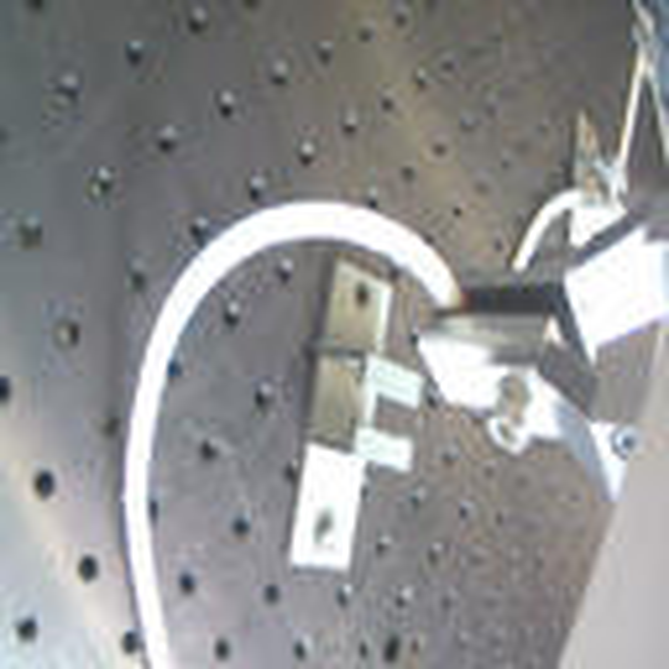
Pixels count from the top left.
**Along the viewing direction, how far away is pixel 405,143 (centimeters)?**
23.9 centimeters.

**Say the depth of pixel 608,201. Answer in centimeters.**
32.4 centimeters.

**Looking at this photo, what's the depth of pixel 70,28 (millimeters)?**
151 millimeters.

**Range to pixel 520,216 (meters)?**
0.299 meters.

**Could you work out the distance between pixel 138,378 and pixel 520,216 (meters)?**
0.221 meters.

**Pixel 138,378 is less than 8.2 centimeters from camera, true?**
No.

